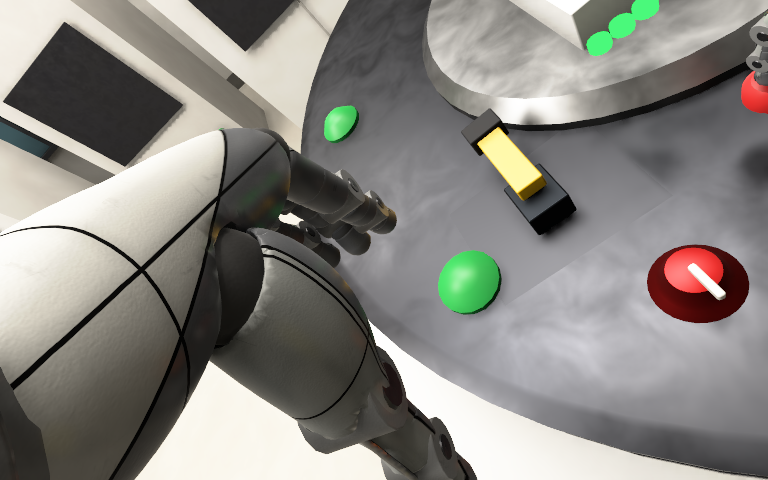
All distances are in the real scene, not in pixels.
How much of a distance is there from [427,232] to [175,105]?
223.1 centimetres

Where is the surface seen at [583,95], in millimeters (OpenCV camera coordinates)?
(203, -147, 442)

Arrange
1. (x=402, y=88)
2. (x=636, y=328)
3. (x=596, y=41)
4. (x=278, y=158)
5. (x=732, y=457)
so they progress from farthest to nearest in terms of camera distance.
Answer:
(x=402, y=88), (x=596, y=41), (x=636, y=328), (x=732, y=457), (x=278, y=158)

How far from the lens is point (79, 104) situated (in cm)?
215.0

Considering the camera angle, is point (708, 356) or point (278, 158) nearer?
point (278, 158)

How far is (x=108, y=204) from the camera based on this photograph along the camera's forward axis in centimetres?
7.1

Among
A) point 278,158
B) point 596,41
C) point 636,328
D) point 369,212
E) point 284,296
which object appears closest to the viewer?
point 284,296

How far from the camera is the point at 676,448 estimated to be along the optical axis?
0.311m

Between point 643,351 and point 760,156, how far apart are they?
0.612 ft

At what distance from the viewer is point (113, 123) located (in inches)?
89.16

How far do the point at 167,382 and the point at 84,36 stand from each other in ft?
8.181

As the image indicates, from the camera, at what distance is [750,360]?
12.04 inches

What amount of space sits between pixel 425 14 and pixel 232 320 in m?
0.755

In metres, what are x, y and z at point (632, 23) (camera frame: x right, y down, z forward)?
(0.213, -0.185, 0.372)

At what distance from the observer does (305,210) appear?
20.2 centimetres

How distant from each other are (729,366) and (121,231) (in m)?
0.389

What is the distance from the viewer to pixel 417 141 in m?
0.603

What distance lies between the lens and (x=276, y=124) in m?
2.833

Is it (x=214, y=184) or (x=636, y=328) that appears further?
(x=636, y=328)

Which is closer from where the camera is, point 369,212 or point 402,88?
point 369,212

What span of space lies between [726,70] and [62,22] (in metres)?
2.438

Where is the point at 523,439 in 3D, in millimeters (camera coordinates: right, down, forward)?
(165, 236, 514)

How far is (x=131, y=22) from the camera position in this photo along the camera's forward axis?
2.210 meters
